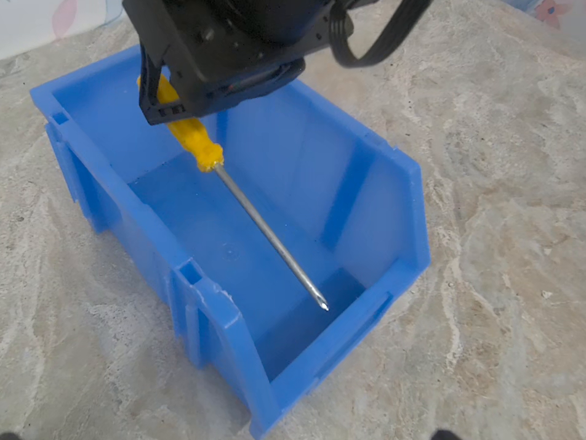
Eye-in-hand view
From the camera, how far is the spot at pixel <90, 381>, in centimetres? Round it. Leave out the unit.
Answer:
26
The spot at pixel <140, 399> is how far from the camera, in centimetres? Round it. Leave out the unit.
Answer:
26
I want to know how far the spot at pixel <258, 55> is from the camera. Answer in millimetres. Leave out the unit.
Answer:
160
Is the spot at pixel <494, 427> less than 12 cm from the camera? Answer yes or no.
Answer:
no
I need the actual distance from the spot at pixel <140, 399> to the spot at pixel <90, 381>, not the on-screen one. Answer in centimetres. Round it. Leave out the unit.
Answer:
4
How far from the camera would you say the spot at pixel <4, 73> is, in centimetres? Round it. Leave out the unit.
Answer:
42
